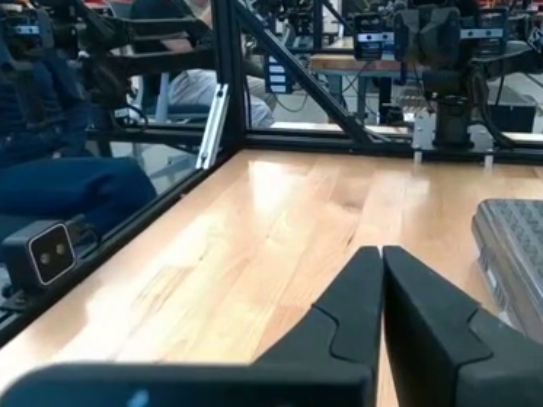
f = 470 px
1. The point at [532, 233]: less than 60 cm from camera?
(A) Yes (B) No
A
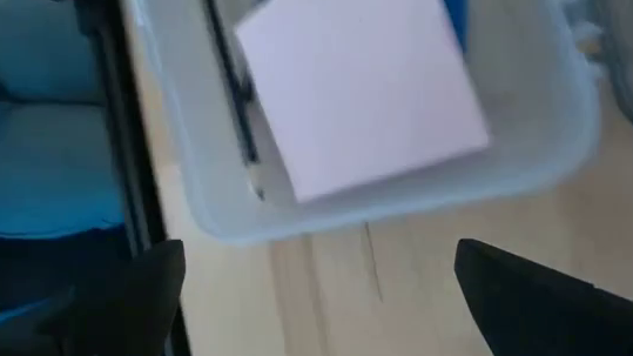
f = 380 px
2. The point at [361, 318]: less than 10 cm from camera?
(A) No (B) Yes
A
